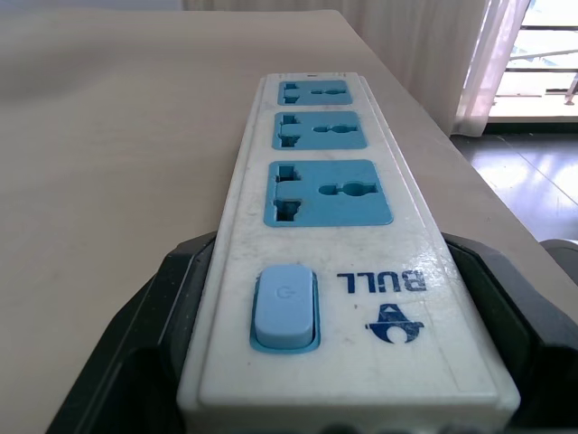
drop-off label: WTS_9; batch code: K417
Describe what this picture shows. A white power strip with blue sockets and a blue button sits between black gripper fingers above a plain beige surface, with a curtain and a bright window or doorway behind.
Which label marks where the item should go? The item should go to WTS_9.
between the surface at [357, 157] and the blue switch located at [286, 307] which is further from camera The surface at [357, 157]
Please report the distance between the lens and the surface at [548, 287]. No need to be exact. 5 inches
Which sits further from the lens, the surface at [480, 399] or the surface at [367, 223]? The surface at [367, 223]
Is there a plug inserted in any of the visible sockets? No, they are empty.
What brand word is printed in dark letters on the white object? BULL
